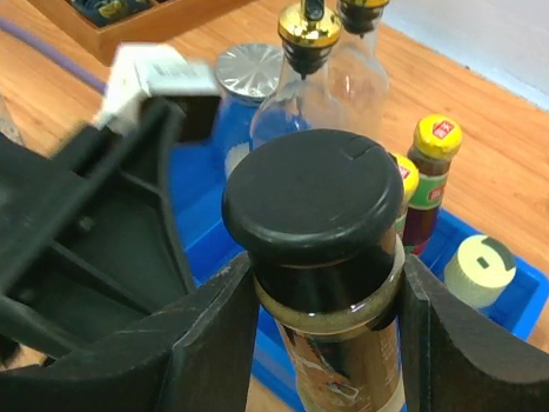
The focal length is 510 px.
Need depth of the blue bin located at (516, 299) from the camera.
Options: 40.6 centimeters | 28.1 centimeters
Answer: 40.6 centimeters
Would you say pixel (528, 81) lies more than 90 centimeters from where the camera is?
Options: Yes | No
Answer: No
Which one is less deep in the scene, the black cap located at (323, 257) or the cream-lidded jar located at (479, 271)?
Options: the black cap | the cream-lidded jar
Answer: the black cap
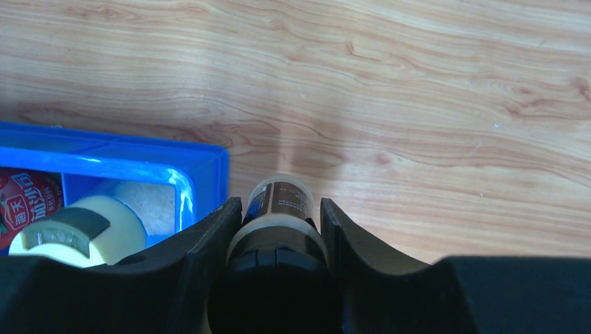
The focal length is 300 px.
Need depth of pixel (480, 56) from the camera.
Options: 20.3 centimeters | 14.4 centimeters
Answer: 20.3 centimeters
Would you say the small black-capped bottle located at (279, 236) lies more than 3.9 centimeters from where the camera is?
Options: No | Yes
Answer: Yes
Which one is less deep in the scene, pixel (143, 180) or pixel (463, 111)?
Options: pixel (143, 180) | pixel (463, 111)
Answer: pixel (143, 180)
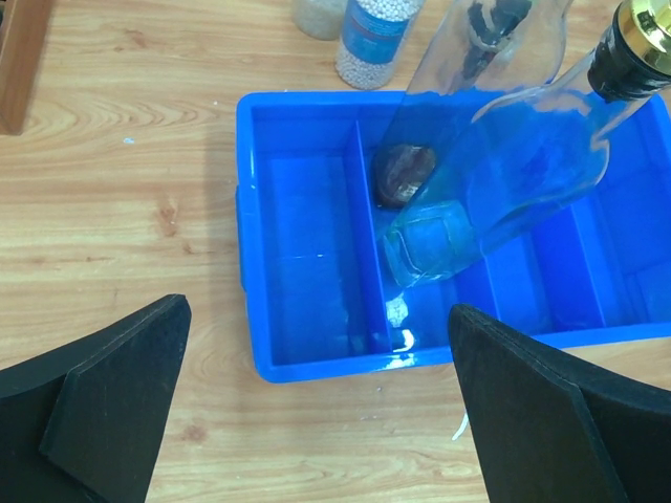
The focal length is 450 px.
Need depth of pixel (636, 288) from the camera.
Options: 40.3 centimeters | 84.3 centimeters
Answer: 40.3 centimeters
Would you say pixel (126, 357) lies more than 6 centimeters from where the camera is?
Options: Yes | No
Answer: Yes
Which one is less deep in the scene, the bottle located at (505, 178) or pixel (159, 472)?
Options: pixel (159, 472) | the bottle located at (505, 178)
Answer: the bottle located at (505, 178)
